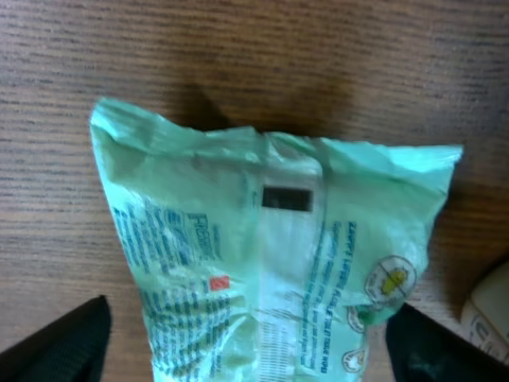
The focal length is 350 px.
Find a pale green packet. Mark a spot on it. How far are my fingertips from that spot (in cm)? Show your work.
Where the fingertips would meet: at (247, 316), depth ≈ 9.5 cm
Pale green packet: at (274, 222), depth ≈ 7.8 cm
Ahead = object depth - fingertip depth = 7.8 - 9.5 = -1.7 cm
Right of the fingertips ≈ 0.6 cm
Down from the fingertips ≈ -2.8 cm
Distance = √(ahead² + right² + down²) = √((-1.7)² + 0.6² + (-2.8)²) = 3.3 cm
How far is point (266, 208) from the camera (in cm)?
7.7
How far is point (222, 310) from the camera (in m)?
0.089
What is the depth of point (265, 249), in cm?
8.1
